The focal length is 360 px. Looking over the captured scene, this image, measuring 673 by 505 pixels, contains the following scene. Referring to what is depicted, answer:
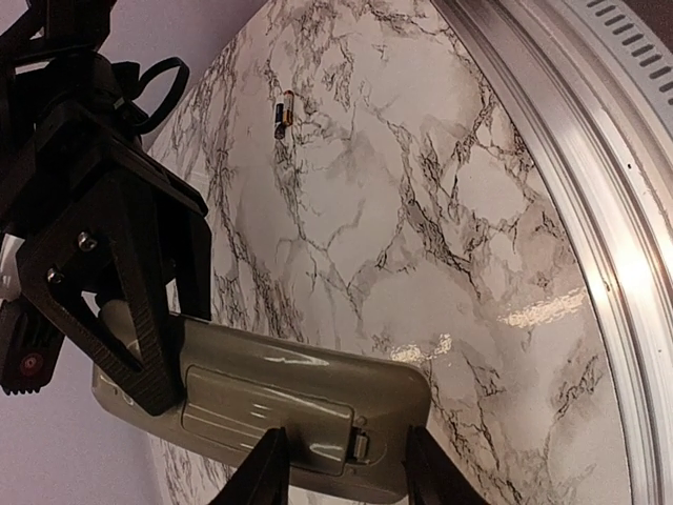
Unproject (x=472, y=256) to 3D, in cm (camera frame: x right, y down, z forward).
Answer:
(8.3, -0.2, 21.8)

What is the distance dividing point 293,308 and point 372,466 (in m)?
0.232

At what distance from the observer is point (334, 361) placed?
0.103 m

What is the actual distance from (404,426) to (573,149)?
189 millimetres

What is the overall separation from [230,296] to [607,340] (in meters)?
0.361

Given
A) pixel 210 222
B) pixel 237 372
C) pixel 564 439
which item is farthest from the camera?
pixel 210 222

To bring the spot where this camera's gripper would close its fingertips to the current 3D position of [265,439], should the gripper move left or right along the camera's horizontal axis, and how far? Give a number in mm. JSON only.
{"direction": "left", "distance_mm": 21}

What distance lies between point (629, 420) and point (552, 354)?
0.063 m

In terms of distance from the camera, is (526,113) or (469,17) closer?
(526,113)

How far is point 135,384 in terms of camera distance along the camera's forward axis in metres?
0.100

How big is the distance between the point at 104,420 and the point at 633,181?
0.803 metres

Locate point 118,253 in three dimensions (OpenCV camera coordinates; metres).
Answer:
(-0.073, -0.002, 0.100)

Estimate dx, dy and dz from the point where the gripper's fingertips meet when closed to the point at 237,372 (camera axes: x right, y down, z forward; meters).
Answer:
(-0.034, -0.018, 0.010)

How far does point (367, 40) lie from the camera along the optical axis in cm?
30.3

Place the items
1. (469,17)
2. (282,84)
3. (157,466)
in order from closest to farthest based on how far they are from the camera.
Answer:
(469,17), (282,84), (157,466)

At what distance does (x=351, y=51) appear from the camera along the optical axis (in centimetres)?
31.5

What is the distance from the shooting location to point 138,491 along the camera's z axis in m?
0.506

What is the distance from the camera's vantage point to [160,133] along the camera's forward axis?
67.3 centimetres

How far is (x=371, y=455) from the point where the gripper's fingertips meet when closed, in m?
0.009

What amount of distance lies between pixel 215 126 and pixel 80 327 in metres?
0.455

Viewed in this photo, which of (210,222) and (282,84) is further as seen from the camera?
(210,222)

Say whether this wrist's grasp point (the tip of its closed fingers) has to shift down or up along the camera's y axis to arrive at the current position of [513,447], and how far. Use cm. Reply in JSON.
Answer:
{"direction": "down", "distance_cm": 6.2}

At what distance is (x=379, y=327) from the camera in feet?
0.842

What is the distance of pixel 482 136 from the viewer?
22.1cm

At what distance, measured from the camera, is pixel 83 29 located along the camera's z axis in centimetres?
11.7

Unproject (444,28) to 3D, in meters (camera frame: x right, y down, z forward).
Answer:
(0.085, -0.194, 0.247)
